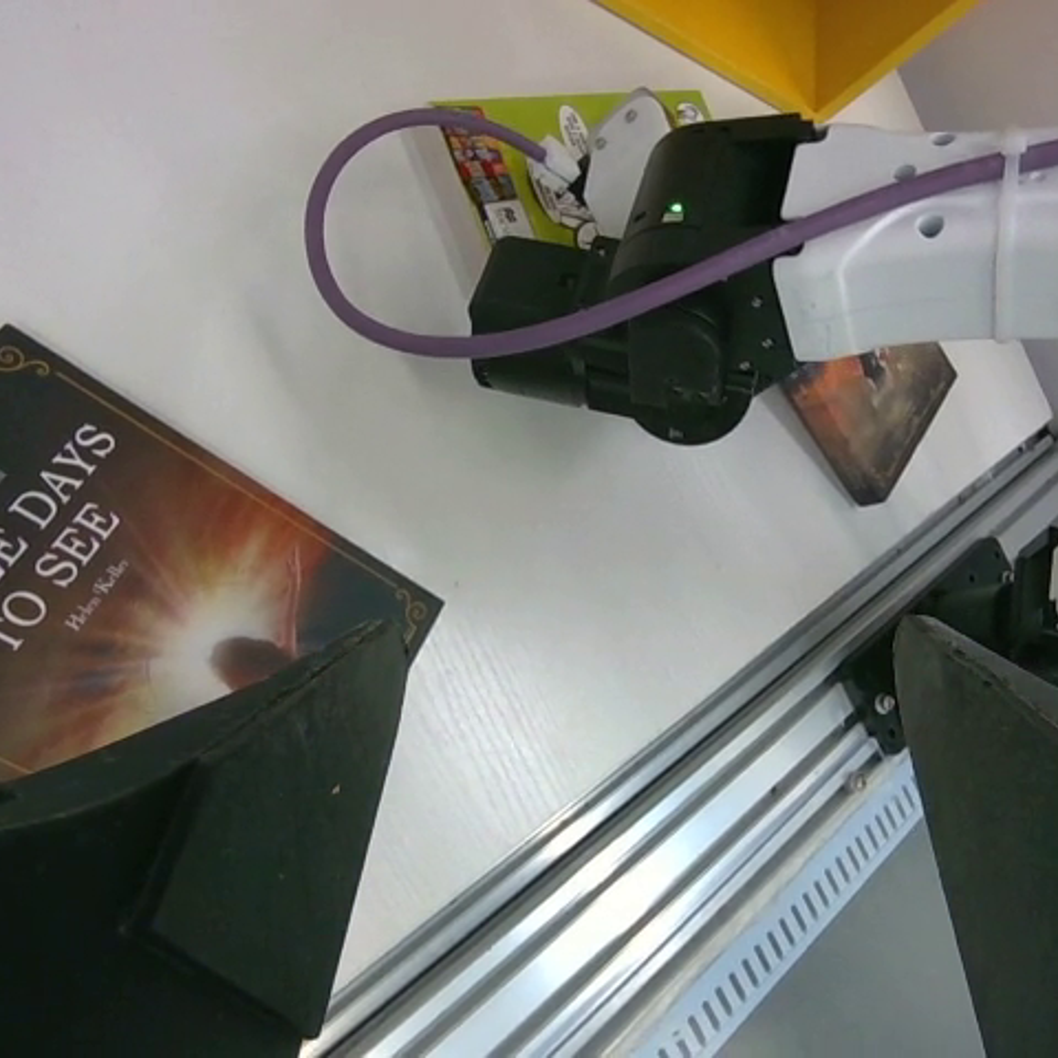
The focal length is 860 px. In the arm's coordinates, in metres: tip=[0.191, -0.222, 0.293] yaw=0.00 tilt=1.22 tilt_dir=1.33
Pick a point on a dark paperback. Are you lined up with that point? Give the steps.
Dark paperback: pixel (117, 578)
Spot straight below the gripper: (305, 719)
Offset right in the image ≈ -0.080 m
Offset up in the image ≈ 0.050 m
Image right, in the arm's axes = (cos(yaw), sin(yaw)) = (cos(0.00), sin(0.00)) = (1.000, 0.000)
Image up, in the arm's axes = (-sin(yaw), cos(yaw)) = (0.000, 1.000)
Move = offset right × image right + offset up × image up = -0.080 × (1.000, 0.000) + 0.050 × (0.000, 1.000) = (-0.080, 0.050) m
New position = tip + move = (0.191, -0.222) + (-0.080, 0.050) = (0.111, -0.172) m
Distance to move = √((-0.080)² + 0.050²) = 0.094 m
Lined up (within 0.02 m)? 0.094 ≥ 0.02, so no
